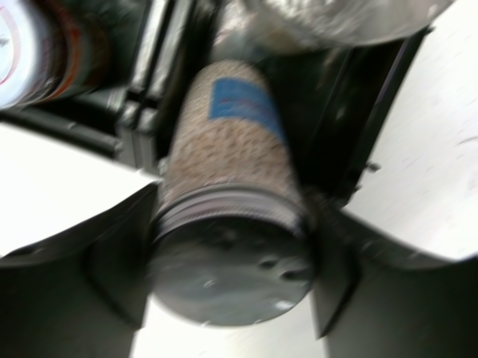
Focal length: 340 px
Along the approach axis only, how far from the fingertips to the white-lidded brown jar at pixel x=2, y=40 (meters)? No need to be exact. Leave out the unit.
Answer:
0.06
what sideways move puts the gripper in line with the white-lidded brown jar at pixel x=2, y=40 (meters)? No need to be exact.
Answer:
0.11 to the left
